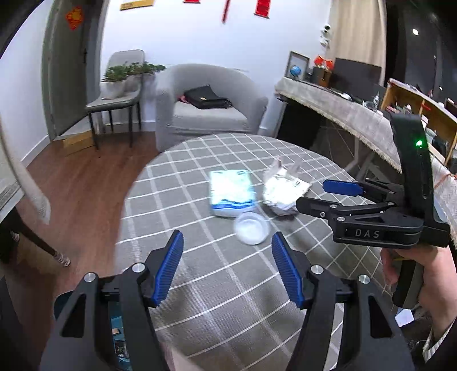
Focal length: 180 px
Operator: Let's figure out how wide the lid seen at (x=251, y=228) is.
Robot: 4.2 centimeters
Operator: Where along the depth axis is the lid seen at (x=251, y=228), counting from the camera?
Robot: 20.1 centimeters
